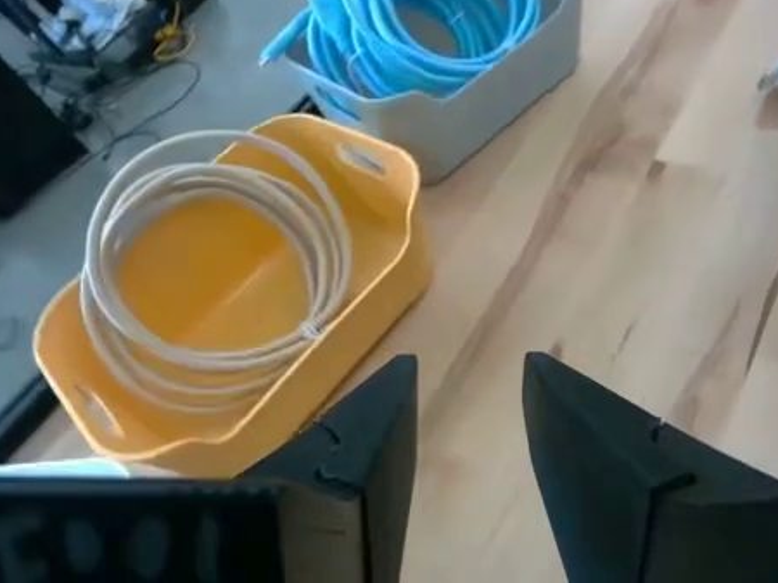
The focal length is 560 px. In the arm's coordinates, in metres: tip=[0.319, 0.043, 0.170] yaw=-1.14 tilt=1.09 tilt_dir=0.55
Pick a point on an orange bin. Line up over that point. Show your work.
Orange bin: at (230, 289)
Where the gripper would land: below the image
Offset right in the image ≈ -0.176 m
Offset up in the image ≈ 0.191 m
Image right, in the arm's axes = (cos(yaw), sin(yaw)) = (cos(-1.14), sin(-1.14)) = (0.418, -0.909)
Image up, in the arm's axes = (-sin(yaw), cos(yaw)) = (0.909, 0.418)
Move = offset right × image right + offset up × image up = -0.176 × (0.418, -0.909) + 0.191 × (0.909, 0.418) = (0.100, 0.240) m
New position = tip + move = (0.319, 0.043) + (0.100, 0.240) = (0.419, 0.283) m
Distance to move = √(0.100² + 0.240²) = 0.260 m
Lined up before the move (within 0.02 m)? 0.260 ≥ 0.02, so no
